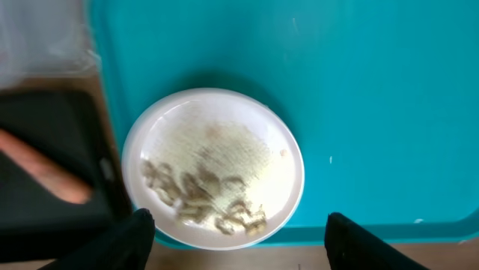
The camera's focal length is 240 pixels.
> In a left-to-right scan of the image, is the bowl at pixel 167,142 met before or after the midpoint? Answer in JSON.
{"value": "before"}
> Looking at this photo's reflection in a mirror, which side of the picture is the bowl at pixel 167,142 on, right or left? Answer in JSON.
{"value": "right"}
